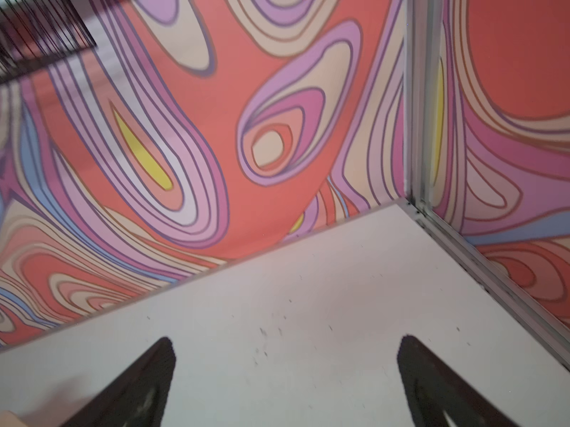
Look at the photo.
What's farther from the viewpoint: the spot at (410, 58) or the spot at (62, 212)? Answer: Farther: the spot at (62, 212)
What's farther from the viewpoint: the spot at (508, 41) or the spot at (97, 280)? Answer: Farther: the spot at (97, 280)
What's farther from the viewpoint: the spot at (529, 114) or the spot at (250, 316)? Answer: Farther: the spot at (250, 316)
What depth would a depth sensor at the camera report for the spot at (429, 98)? Roughly is fine. Answer: 39 cm or so.
Tell me how far it is between the spot at (62, 212) and the spot at (529, 114). Roughly is fine. Answer: 70 cm
